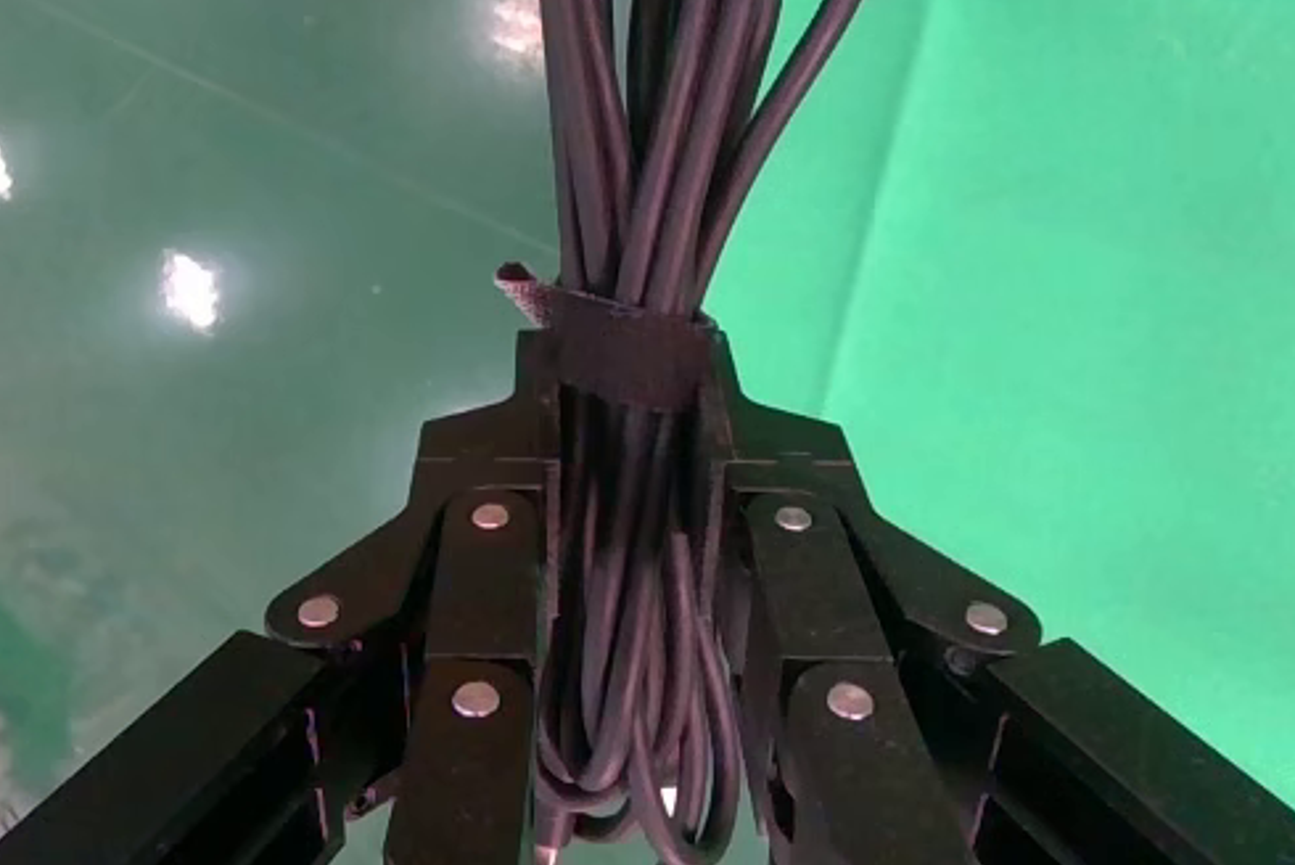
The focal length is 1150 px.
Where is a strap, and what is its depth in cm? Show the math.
Location: (630, 350)
Edges: (584, 388), (610, 299)
Apparent span = √((610 - 584)² + (388 - 299)²) = 93 px
True span ≈ 1.2 cm
Distance = focal length · true span / apparent span = 1150 · 1.2 / 93 = 14.8 cm
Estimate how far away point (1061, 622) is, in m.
0.439
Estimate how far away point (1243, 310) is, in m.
0.367
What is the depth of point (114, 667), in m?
1.008
